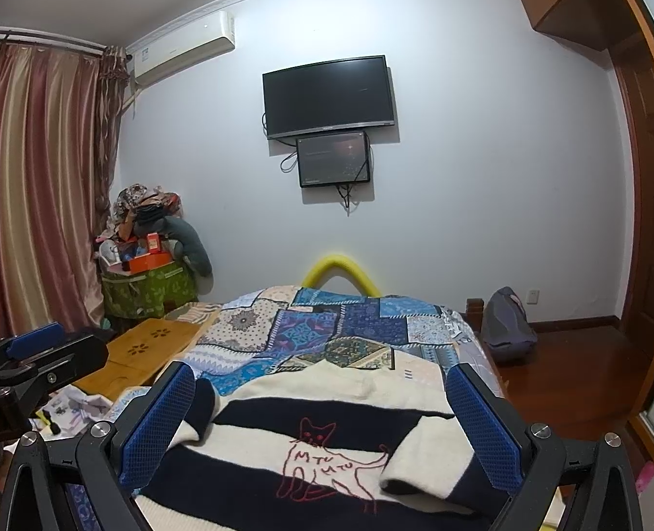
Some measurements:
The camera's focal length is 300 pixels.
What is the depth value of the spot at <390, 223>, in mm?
1702 mm.
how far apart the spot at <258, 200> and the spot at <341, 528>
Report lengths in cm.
~180.1 cm
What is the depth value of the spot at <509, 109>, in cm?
About 138.1 cm from the camera.
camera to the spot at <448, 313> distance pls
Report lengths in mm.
Approximately 941 mm.
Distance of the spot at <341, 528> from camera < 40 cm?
yes
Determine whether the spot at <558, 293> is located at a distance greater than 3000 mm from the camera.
no
